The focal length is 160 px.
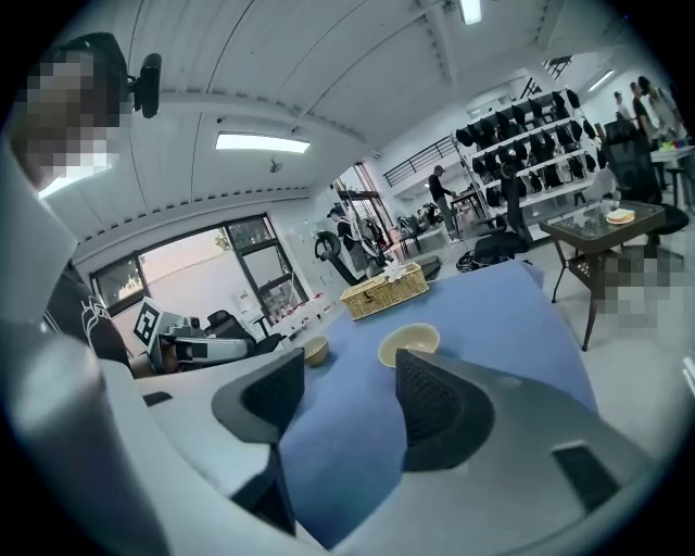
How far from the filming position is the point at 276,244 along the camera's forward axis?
134.53 inches

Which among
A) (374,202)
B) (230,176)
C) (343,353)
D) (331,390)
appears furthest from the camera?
(374,202)

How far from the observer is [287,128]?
1731mm

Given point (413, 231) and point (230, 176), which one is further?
point (413, 231)

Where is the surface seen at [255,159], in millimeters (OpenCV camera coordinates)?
(-1496, -1771, 2030)

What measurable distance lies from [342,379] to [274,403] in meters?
0.332

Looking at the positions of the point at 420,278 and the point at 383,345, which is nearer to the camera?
the point at 383,345

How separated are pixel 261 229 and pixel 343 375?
3.717m

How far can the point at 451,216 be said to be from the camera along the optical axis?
128.70 inches

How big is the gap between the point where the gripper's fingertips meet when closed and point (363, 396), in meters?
0.245

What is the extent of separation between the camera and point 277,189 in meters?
3.279

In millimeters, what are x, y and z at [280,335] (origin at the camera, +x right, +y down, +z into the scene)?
(-918, 804, 1940)

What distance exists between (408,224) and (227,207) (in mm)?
3620

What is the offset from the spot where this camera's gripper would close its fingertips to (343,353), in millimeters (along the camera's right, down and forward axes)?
(-16, 177, 331)

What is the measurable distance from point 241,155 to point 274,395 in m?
2.914

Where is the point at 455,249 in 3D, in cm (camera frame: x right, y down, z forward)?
(195.9, -44.5, 278.3)

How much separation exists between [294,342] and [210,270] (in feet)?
6.550

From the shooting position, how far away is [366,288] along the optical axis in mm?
585

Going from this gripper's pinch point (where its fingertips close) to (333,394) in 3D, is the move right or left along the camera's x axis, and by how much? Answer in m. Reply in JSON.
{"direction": "left", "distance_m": 0.031}

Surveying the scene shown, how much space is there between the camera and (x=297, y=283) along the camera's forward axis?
3.514 meters

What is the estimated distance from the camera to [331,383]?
0.334 meters

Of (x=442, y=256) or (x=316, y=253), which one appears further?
(x=442, y=256)

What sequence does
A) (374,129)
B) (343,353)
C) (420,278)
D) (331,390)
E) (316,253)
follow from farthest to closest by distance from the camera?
(374,129)
(316,253)
(420,278)
(343,353)
(331,390)

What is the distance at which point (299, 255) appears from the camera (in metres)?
3.294

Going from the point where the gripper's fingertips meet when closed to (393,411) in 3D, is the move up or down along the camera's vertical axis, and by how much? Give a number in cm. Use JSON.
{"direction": "down", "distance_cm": 16.9}

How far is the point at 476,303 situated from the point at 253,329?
2.578 m

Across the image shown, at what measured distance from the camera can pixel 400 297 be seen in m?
0.566
